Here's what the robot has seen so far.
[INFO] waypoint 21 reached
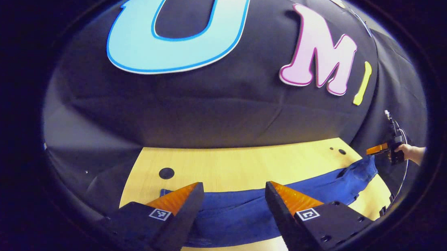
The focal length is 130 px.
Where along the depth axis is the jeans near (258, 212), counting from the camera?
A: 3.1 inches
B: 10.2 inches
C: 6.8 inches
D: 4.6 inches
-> B
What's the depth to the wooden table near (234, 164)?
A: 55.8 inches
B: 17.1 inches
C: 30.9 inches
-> B
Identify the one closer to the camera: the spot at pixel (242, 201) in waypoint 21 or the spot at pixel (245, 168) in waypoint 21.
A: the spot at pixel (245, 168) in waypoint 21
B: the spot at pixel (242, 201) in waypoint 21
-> B
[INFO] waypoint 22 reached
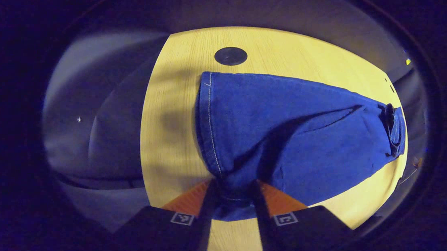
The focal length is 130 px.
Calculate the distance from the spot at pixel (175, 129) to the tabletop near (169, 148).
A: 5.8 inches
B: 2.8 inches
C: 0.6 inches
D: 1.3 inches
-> D
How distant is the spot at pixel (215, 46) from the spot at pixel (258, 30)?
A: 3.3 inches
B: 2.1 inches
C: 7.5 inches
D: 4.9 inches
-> D
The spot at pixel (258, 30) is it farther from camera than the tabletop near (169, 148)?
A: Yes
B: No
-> A
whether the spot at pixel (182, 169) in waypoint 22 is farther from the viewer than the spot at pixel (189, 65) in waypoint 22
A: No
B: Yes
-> A
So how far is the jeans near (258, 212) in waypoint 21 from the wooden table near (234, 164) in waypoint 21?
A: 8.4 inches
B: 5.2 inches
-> A
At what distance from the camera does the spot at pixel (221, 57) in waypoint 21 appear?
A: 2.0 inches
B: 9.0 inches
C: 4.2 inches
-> B
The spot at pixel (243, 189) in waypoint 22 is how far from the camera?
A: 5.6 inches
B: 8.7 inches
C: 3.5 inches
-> A
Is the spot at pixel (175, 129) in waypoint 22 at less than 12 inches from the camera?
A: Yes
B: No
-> A
